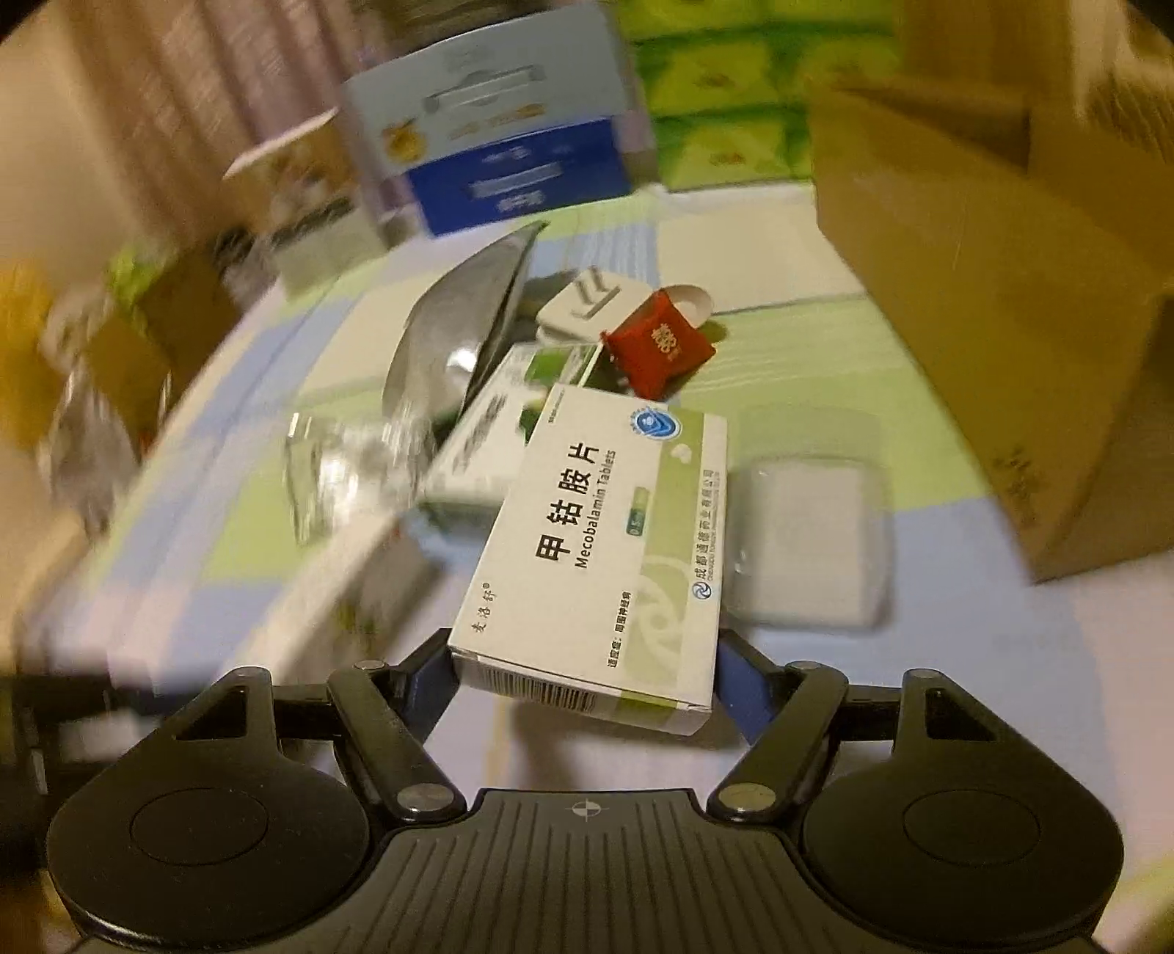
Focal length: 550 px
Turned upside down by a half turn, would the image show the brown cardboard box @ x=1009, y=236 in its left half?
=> Yes
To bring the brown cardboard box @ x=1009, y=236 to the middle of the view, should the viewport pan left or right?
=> Right
